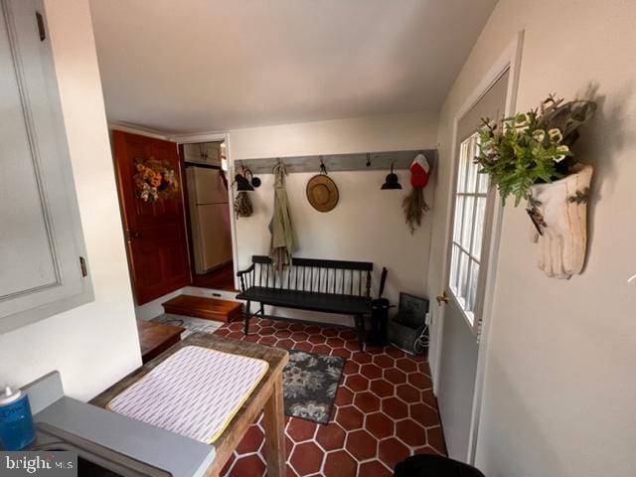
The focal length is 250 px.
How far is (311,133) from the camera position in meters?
2.77

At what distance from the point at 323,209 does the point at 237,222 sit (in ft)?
3.86

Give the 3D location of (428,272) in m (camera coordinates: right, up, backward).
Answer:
(1.14, -0.35, -2.59)

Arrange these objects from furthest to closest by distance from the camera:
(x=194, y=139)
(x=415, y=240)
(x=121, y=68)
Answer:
1. (x=194, y=139)
2. (x=415, y=240)
3. (x=121, y=68)

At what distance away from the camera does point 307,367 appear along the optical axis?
230 cm

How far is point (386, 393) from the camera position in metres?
2.02

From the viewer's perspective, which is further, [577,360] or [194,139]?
[194,139]

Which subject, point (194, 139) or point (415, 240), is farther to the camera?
point (194, 139)

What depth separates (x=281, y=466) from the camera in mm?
1228

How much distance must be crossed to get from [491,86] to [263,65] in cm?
120

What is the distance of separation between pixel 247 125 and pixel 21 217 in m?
2.59

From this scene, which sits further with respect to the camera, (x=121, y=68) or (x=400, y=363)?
(x=400, y=363)

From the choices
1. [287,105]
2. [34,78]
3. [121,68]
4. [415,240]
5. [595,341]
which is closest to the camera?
[595,341]

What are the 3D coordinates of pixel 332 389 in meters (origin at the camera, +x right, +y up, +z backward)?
(0.12, -1.22, -2.05)

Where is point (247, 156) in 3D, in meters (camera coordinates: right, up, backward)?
(-0.84, 0.99, -3.04)

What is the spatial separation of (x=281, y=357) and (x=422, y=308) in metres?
1.90

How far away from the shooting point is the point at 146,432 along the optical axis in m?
0.69

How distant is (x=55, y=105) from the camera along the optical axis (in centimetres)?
65

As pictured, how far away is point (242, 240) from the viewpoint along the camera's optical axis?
10.7 ft

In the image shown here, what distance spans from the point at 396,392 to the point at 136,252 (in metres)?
2.97

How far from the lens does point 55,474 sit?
58 centimetres

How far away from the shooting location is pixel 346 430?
1.70m

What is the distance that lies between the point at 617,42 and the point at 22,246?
1.31 m
